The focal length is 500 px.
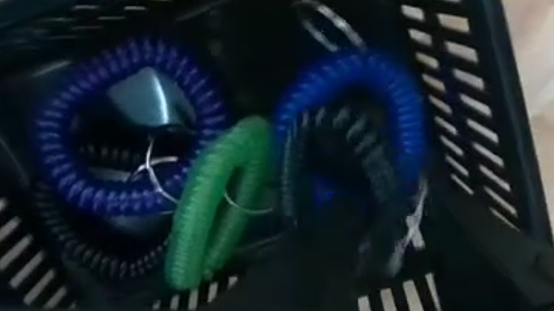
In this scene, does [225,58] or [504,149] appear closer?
[504,149]

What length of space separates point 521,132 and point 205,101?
83mm

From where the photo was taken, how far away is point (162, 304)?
0.178 meters

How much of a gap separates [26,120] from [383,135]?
0.347 ft

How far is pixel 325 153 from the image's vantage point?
134mm

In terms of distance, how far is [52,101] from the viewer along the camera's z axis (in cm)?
14.4

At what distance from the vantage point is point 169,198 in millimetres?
146

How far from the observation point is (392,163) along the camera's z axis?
12.6 cm

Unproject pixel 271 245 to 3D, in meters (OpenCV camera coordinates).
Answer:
(-0.001, 0.030, 0.171)

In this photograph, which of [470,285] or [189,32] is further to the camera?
[189,32]

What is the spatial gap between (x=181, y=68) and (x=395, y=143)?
0.062 m

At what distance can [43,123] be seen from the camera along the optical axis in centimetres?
14.5

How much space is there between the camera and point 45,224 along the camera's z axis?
168mm

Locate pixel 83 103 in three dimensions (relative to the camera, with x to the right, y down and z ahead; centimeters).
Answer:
(-5.3, -1.5, 14.6)

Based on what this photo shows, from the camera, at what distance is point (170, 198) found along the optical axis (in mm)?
146

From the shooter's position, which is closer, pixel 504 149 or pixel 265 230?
pixel 504 149

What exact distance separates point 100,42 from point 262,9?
46 millimetres

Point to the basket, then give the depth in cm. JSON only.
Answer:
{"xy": [478, 66], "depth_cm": 9.9}
